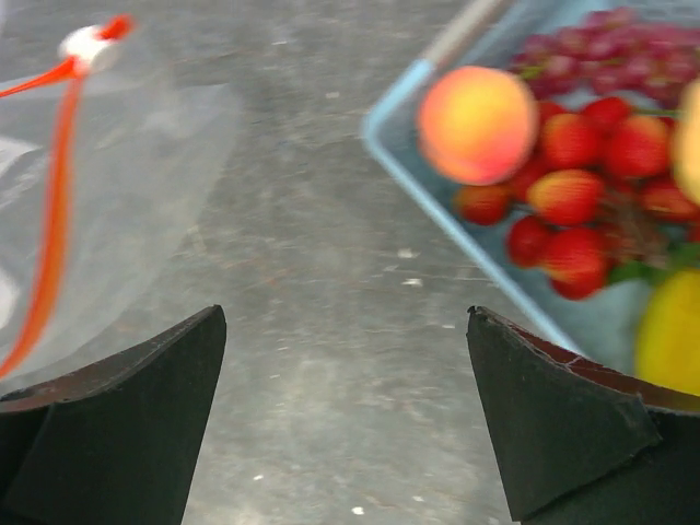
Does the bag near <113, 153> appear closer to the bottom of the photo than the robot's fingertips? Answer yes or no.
No.

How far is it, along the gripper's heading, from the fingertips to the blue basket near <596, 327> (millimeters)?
About 79 millimeters.

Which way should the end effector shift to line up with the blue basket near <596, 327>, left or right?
Right.

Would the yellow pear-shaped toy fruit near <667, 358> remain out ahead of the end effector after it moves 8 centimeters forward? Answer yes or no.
No.

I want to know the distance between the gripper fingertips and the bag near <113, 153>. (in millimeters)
About 428 millimeters.

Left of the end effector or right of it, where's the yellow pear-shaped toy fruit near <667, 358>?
Right.

